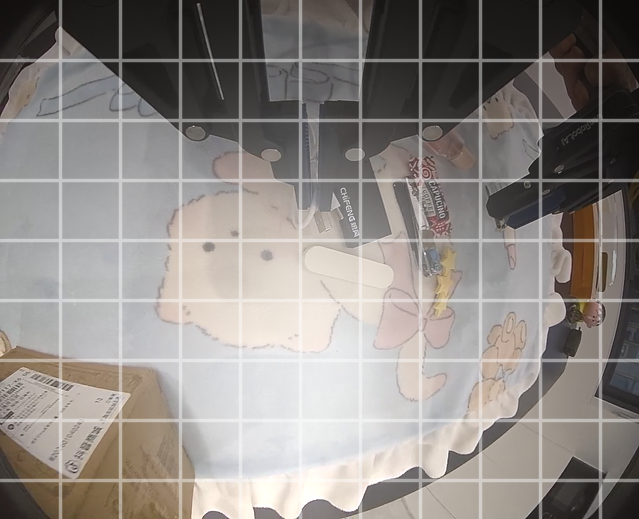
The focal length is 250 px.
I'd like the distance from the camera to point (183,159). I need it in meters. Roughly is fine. ~0.12 meters
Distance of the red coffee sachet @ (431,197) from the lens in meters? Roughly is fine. ~0.15 meters
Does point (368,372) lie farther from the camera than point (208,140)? yes
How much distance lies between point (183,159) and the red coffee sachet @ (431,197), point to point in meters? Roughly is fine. ~0.16 meters
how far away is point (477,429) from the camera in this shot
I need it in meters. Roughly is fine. ~0.20 meters
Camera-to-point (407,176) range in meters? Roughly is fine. ~0.15 meters
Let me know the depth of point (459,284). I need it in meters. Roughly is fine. ~0.18 meters
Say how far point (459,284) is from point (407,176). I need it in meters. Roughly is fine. ~0.10 meters
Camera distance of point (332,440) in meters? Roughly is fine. ~0.16 meters
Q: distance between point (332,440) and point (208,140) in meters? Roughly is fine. ~0.23 meters
